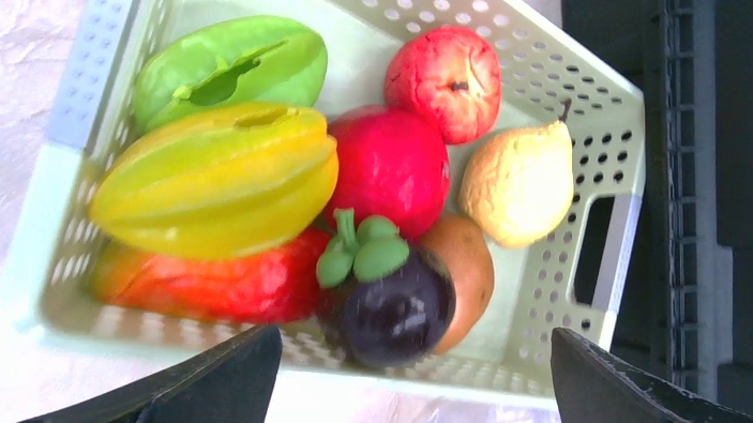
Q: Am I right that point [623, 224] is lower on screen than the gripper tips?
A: No.
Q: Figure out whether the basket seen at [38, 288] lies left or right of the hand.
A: Left.
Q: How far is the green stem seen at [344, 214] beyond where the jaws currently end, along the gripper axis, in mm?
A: 71 millimeters.
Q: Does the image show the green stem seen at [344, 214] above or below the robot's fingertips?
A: Above.
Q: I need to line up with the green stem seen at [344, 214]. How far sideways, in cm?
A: 3.4 centimeters left.
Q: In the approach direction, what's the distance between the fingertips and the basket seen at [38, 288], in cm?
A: 1.0 centimeters.
